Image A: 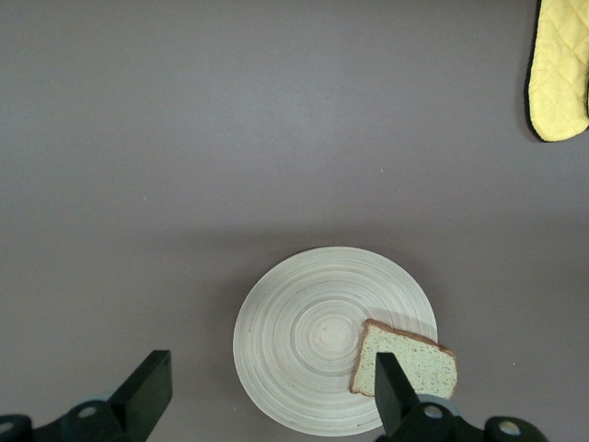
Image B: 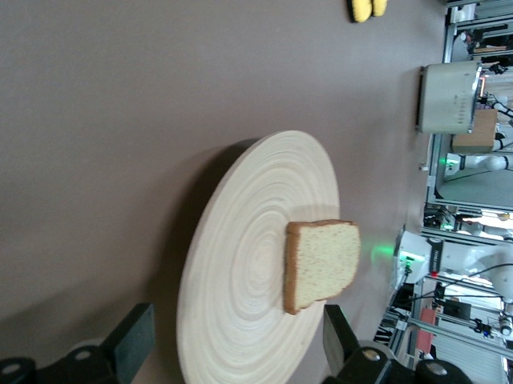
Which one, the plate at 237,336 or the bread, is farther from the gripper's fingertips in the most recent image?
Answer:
The bread.
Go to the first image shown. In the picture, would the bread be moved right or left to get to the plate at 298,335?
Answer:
Left.
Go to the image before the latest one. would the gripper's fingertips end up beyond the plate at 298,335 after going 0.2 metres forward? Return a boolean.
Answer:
False
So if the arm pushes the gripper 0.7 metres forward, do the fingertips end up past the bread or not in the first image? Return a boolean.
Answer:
True
